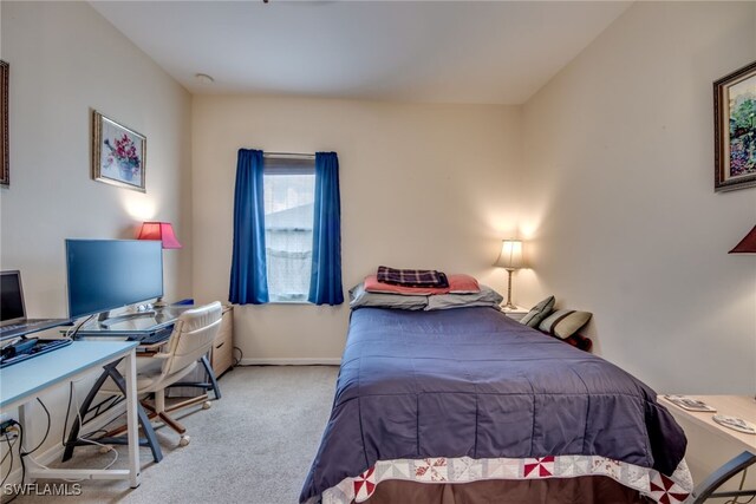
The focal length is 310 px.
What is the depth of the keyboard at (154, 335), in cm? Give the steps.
Opposite edges: (127, 339), (174, 326)
True size: about 28.8 cm
Apparent size = sqrt((174 - 127)^2 + (339 - 326)^2) = 49 px
Depth = focal length * true size / apparent size = 310 * 28.8 / 49 = 182.2 cm
